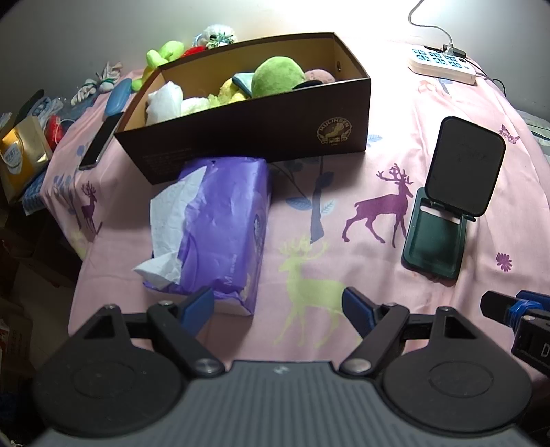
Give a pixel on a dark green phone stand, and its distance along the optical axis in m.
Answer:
[450, 203], 0.207 m

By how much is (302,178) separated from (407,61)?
427mm

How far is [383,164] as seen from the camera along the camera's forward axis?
0.312m

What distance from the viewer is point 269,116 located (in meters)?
0.258

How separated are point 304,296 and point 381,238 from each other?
9.9cm

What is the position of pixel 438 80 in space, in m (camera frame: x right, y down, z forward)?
(0.336, -0.322, 0.413)

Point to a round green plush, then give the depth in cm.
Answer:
(277, 76), 28.1 cm

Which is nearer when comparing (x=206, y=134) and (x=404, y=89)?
(x=206, y=134)

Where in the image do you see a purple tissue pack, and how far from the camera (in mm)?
(220, 227), 216 mm

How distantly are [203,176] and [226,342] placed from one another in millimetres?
165

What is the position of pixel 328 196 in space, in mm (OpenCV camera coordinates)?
(53, -37, 297)

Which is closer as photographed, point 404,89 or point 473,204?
point 473,204

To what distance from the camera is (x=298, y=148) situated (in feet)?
1.025

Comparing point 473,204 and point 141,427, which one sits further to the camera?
point 473,204

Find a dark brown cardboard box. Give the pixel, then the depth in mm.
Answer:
[261,120], 264 mm

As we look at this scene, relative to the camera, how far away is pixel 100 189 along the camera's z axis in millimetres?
419

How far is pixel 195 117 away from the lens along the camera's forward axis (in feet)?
0.805

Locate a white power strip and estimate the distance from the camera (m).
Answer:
[443, 64], 0.395 m

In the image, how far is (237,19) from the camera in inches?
20.78

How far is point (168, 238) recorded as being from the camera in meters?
0.215

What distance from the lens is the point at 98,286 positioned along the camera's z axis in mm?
277

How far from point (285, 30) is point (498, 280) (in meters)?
0.736
